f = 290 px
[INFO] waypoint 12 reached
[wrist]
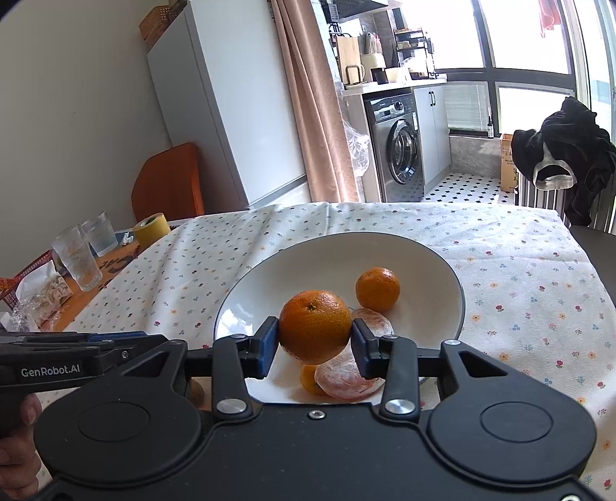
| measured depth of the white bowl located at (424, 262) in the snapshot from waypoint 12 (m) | 0.25 |
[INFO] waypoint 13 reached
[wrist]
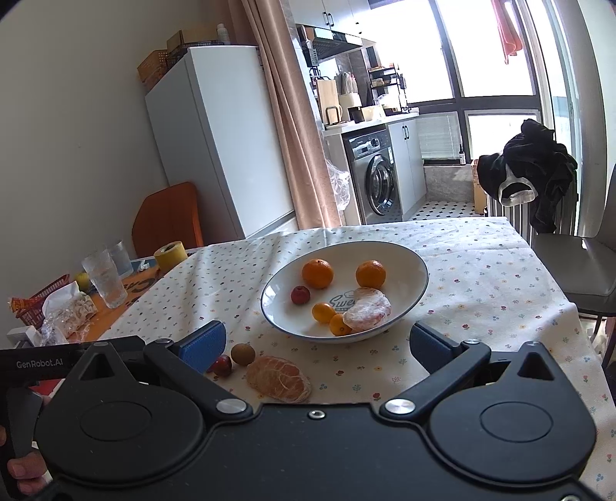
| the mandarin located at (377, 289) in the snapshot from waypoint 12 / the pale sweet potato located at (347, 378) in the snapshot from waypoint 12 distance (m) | 0.09 |
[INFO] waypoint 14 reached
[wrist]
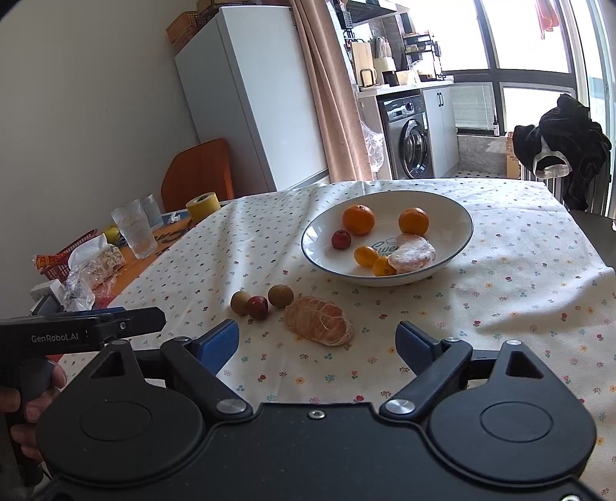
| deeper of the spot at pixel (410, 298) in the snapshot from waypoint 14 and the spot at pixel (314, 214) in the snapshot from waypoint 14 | spot at pixel (314, 214) in the snapshot from waypoint 14 |
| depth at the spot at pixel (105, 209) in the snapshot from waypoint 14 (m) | 1.11 |
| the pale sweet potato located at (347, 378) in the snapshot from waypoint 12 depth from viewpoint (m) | 0.17 |
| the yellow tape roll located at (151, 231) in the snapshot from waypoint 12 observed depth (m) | 0.53 |
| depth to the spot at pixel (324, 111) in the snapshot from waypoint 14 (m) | 1.24 |
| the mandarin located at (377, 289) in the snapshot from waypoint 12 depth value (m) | 0.24 |
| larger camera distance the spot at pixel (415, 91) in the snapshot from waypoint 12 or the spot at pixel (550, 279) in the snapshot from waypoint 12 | spot at pixel (415, 91) in the snapshot from waypoint 12 |
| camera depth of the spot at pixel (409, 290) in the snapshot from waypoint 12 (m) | 0.25 |
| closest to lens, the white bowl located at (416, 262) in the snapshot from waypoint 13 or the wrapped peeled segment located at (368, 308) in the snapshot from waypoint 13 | wrapped peeled segment |
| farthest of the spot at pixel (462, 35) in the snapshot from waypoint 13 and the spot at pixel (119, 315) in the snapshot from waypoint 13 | spot at pixel (462, 35) in the snapshot from waypoint 13 |
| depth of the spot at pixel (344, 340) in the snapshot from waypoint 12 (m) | 0.13 |
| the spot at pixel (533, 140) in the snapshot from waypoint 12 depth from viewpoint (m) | 0.77 |
